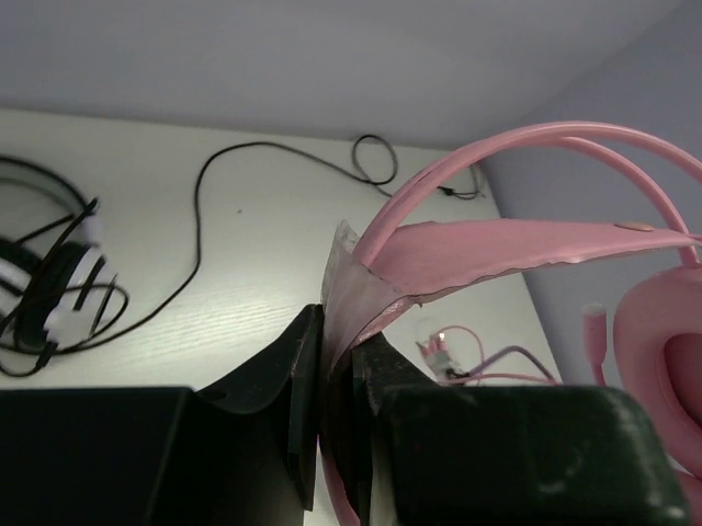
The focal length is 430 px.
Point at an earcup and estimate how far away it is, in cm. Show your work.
Location: (55, 279)
Edges: (24, 345), (72, 242)
Apparent size = √((72 − 24)² + (345 − 242)²) = 114 px
True size ≈ 9.6 cm
Depth = focal length × true size ÷ apparent size = 430 × 9.6 ÷ 114 = 36.2 cm
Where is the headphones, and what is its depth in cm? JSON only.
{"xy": [59, 301], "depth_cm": 35.4}
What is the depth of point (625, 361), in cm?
19.0
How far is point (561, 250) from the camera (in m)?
0.140
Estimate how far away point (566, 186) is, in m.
0.830
